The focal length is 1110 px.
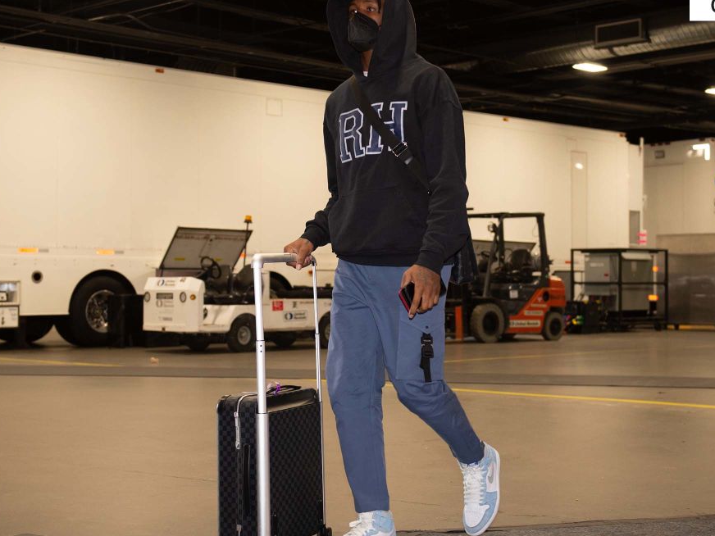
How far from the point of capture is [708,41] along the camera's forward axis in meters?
18.7

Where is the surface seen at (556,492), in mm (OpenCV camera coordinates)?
(931, 1055, 5156)

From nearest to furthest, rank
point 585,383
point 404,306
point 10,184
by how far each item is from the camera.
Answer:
point 404,306, point 585,383, point 10,184

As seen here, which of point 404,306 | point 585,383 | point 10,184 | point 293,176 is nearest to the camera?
point 404,306

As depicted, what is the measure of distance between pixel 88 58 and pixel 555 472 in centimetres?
1181

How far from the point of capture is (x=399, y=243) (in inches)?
152

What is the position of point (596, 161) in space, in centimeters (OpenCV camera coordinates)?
(498, -221, 2291)

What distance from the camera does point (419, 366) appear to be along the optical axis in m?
3.79

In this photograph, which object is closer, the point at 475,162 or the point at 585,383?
the point at 585,383

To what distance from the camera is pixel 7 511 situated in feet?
15.7

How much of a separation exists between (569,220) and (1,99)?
38.8 ft

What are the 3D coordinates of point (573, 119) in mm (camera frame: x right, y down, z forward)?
(6522, -4493, 33204)

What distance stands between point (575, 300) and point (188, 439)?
17.1m

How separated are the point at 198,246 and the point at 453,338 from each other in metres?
5.15

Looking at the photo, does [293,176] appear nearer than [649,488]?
No

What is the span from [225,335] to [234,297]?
0.57 m

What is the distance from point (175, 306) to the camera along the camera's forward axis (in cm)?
1531

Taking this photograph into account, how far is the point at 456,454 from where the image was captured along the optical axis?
4038 mm

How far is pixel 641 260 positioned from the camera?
75.9ft

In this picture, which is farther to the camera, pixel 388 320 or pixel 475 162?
pixel 475 162

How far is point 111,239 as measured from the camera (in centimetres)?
1584

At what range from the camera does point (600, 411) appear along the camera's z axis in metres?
8.38

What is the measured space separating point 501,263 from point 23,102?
8363 mm
